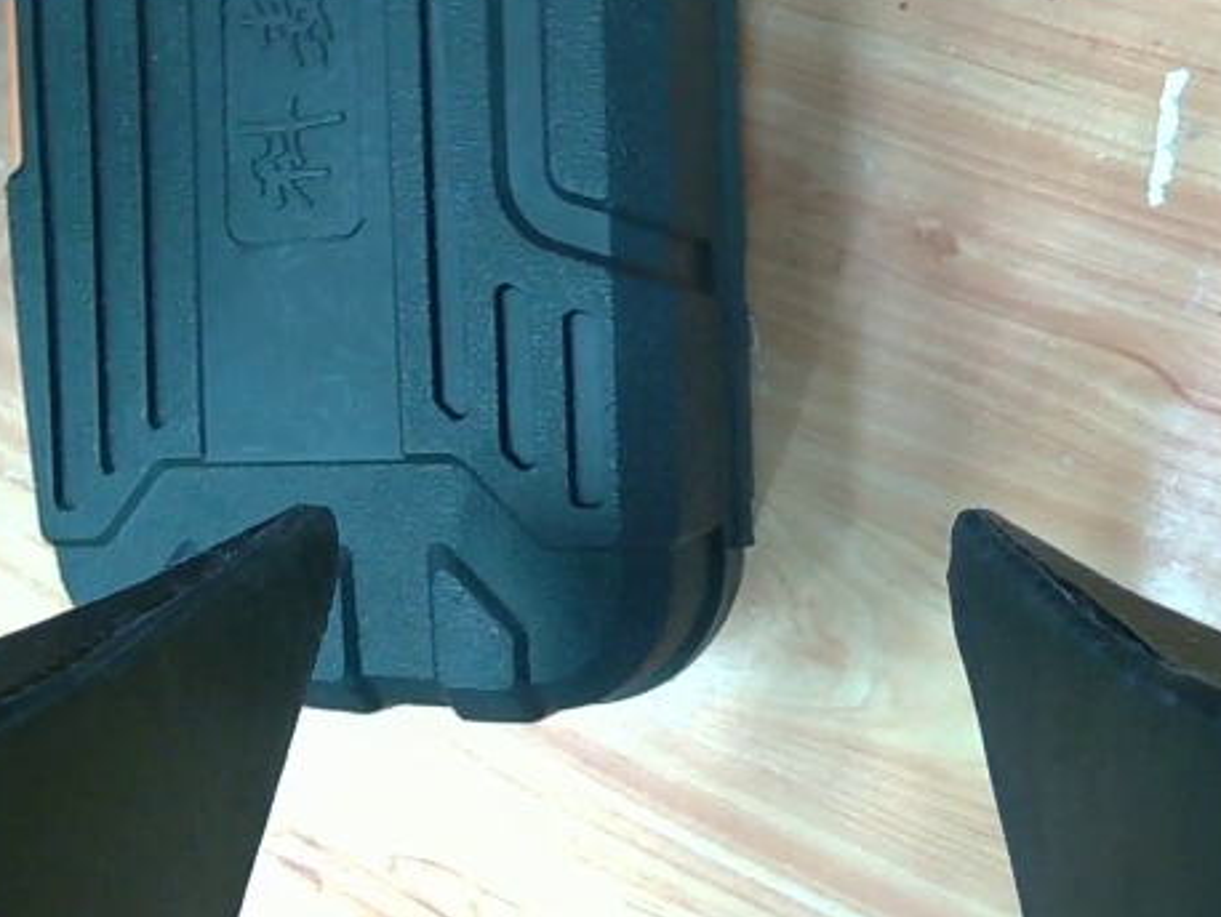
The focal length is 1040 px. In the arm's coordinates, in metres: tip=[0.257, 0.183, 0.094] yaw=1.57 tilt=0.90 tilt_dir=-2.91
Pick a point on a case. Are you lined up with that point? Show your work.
Case: pixel (371, 115)
Where the gripper would land, going straight down: (680, 521)
Error right in the picture ≈ -0.053 m
Error up in the picture ≈ 0.068 m
Picture right, in the arm's axes = (cos(yaw), sin(yaw)) = (cos(1.57), sin(1.57)) = (0.001, 1.000)
Picture up, in the arm's axes = (-sin(yaw), cos(yaw)) = (-1.000, 0.001)
Move = error right * picture right + error up * picture up = -0.053 * (0.001, 1.000) + 0.068 * (-1.000, 0.001) = (-0.068, -0.053) m
New position = tip + move = (0.257, 0.183) + (-0.068, -0.053) = (0.189, 0.130) m
Distance to move = sqrt((-0.068)^2 + (-0.053)^2) = 0.086 m
Lined up (within 0.02 m)? 0.086 >= 0.02, so no
